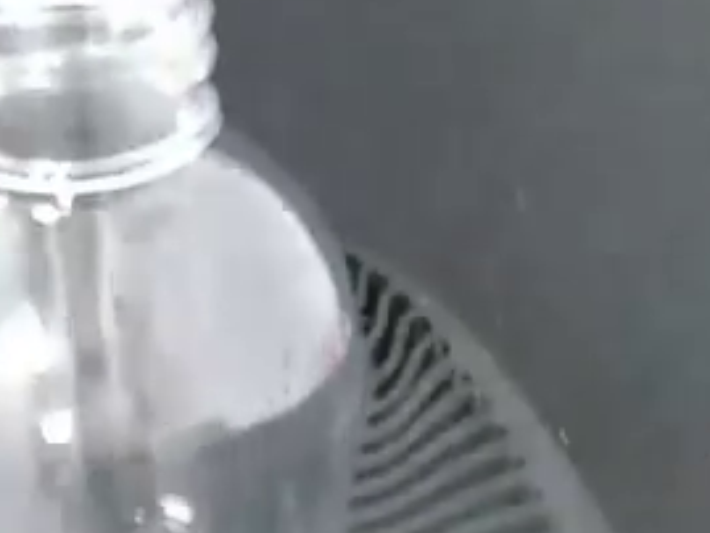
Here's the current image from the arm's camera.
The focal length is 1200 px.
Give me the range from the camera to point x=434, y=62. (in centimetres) roughly 21.8 cm
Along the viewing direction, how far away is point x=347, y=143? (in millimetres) roughly 212 mm
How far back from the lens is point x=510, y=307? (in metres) roughly 0.222 m
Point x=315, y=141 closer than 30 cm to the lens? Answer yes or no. yes
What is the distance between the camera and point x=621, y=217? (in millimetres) roughly 231 mm
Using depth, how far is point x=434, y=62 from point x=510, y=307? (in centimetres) roughly 4.6 cm
